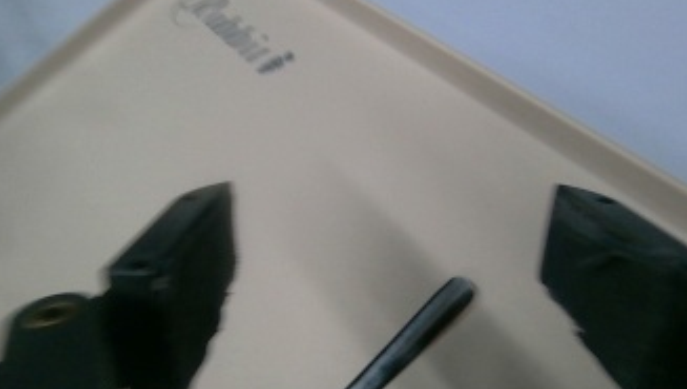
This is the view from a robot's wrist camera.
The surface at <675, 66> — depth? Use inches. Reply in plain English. In camera coordinates, the surface at <675, 66> has a depth of 6.7 in.
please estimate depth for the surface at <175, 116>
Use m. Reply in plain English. Relative to the camera, the surface at <175, 116> sits at a depth of 0.235 m.
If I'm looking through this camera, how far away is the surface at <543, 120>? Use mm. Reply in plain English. The range from the camera to the surface at <543, 120> is 167 mm.
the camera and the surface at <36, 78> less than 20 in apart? Yep
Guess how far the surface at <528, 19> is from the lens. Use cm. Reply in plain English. The distance between the lens and the surface at <528, 19> is 20.0 cm.
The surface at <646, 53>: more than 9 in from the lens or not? Nope
